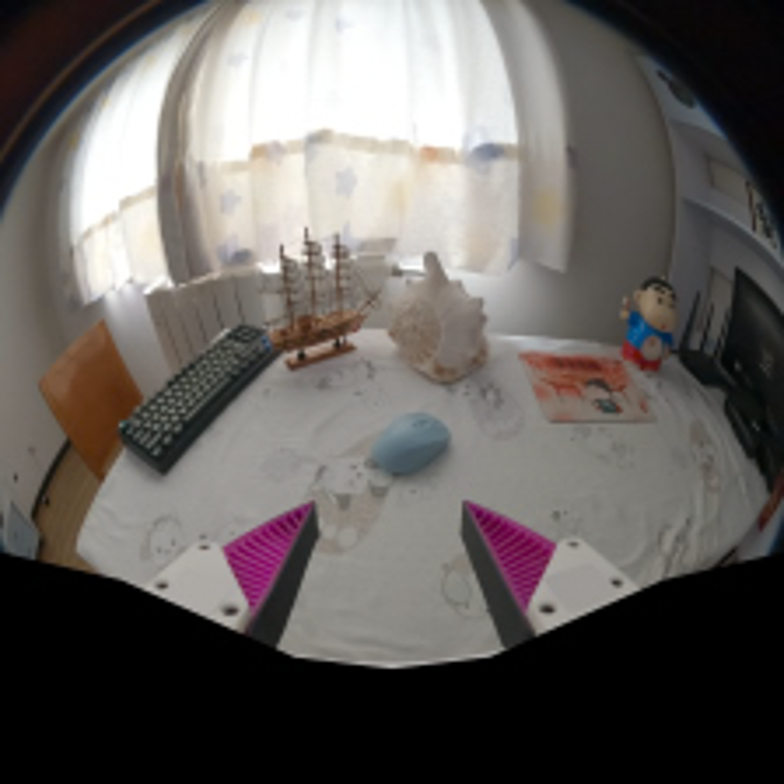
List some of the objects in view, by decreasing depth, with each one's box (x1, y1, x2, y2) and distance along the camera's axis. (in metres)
- wooden sailing ship model: [266, 228, 382, 371], 0.494 m
- red magazine: [518, 354, 654, 424], 0.472 m
- white conch shell: [388, 252, 486, 382], 0.466 m
- black keyboard: [119, 326, 280, 472], 0.350 m
- blue computer mouse: [371, 413, 452, 476], 0.342 m

